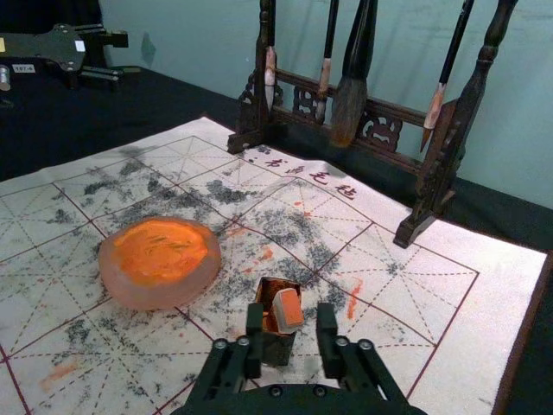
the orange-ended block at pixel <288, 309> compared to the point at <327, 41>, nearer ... The orange-ended block at pixel <288, 309>
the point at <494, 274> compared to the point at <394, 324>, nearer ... The point at <394, 324>
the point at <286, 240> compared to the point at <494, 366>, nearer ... The point at <494, 366>
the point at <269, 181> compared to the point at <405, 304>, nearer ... The point at <405, 304>
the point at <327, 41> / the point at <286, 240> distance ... 8 inches
